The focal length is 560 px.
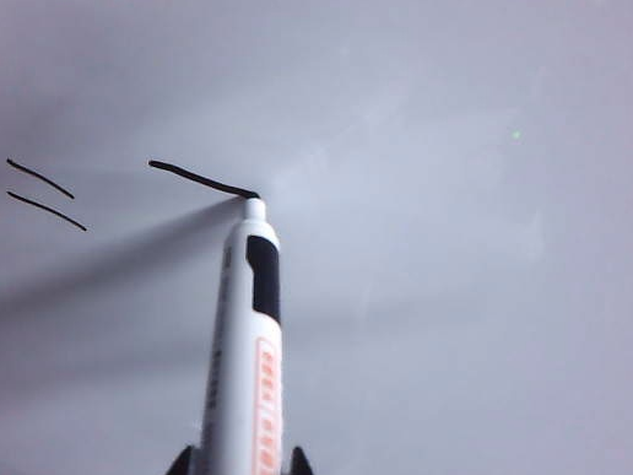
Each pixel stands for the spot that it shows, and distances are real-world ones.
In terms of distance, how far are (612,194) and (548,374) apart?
6.8 centimetres

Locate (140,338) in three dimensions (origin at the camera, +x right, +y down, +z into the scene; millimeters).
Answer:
(-72, 41, 227)

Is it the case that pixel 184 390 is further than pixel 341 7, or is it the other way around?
pixel 184 390

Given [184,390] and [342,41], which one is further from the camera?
[184,390]

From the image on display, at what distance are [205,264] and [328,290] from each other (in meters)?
0.044

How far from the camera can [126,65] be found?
0.518 feet

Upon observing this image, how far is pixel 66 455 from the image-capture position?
0.302 metres

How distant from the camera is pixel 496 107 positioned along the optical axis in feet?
0.459

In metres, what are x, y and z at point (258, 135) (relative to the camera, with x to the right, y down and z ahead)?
(-0.017, -0.029, 0.160)

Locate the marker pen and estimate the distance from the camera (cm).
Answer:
(247, 367), 10.8 cm

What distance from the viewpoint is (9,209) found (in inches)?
7.99

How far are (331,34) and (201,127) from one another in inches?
1.88

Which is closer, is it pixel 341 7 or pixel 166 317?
pixel 341 7

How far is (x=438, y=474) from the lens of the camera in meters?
0.229

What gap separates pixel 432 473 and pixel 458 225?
0.121m

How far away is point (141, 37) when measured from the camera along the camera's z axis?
0.152 meters

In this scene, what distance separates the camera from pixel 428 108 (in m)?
0.144

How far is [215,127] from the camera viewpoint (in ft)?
0.532
